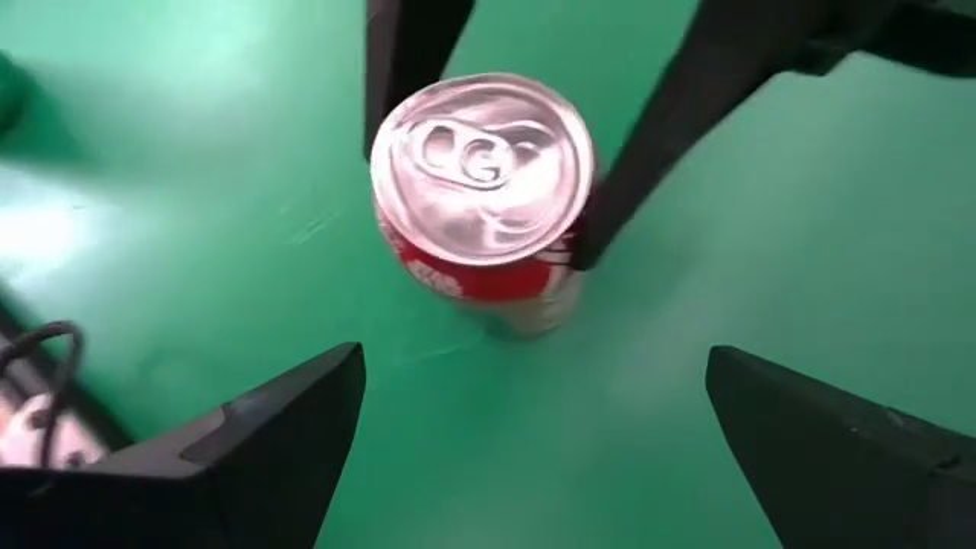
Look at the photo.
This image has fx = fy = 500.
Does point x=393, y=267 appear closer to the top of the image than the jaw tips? Yes.
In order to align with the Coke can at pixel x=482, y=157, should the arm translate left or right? Left.
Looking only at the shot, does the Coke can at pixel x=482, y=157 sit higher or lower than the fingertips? Higher.
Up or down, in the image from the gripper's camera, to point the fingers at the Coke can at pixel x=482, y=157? Up.
